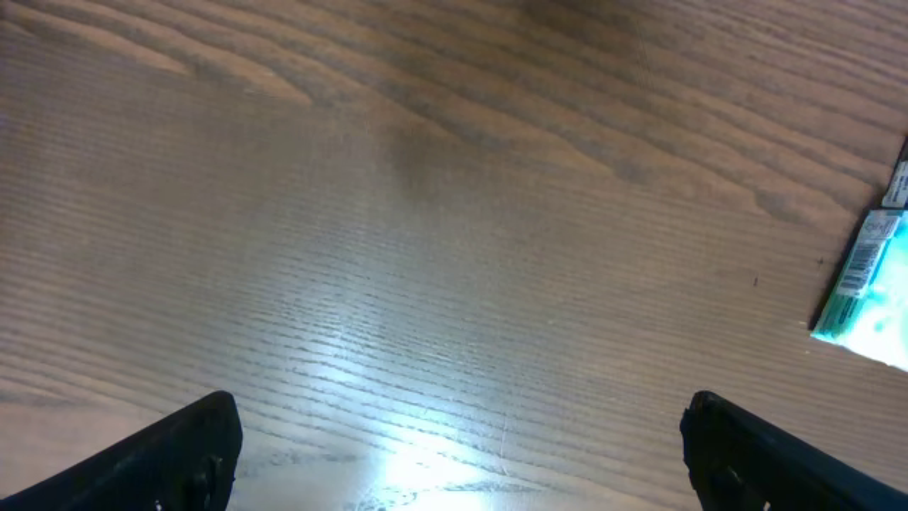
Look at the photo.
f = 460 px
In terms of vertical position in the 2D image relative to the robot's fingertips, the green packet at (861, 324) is further up.
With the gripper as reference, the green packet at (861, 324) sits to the right.
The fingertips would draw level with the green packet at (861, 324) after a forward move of 125 millimetres.
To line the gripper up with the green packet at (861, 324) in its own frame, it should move 208 millimetres to the right and 62 millimetres down.
